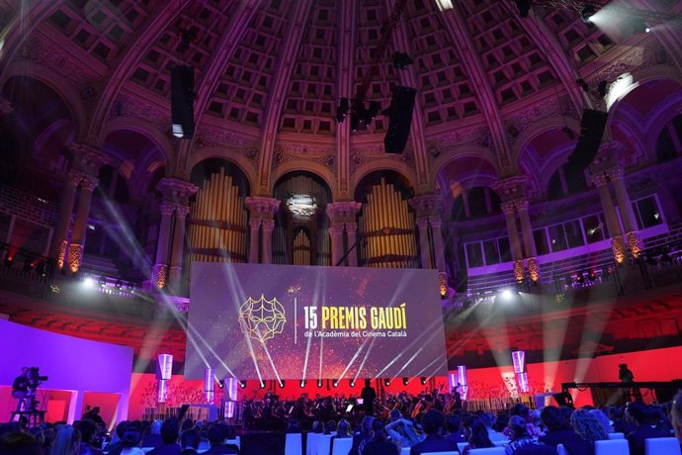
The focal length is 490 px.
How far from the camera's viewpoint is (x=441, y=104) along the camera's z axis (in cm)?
2283

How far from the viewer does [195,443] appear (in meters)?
4.47

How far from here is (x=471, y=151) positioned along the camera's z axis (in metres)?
22.7

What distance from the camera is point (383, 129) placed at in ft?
77.3

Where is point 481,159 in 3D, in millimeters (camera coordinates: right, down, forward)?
(6908, -3321, 23953)

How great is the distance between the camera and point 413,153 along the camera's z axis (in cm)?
2331

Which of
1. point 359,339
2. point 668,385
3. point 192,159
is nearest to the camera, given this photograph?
point 668,385

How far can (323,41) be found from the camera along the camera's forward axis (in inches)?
868

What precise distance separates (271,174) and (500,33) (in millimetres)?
11737

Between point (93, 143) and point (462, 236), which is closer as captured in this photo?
point (93, 143)

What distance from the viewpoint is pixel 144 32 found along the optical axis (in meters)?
18.5

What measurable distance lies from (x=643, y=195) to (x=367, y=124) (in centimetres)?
1216

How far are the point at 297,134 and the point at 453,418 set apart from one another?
19189 mm

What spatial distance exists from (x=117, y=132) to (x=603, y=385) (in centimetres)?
2064

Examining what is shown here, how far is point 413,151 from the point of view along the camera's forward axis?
76.4 ft

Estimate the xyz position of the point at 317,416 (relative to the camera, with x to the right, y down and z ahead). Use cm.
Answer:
(-71, 581, 1500)

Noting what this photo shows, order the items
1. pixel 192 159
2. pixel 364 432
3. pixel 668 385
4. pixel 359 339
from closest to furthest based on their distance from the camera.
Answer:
pixel 364 432 < pixel 668 385 < pixel 359 339 < pixel 192 159

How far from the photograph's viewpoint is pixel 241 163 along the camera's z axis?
2219 centimetres

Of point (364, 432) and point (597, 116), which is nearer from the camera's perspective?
point (364, 432)

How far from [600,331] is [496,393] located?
4.51 m

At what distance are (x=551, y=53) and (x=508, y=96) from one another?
2.74 m

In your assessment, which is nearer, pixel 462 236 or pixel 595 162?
pixel 595 162

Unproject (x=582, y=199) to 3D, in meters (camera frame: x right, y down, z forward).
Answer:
(10.96, -1.28, 22.14)
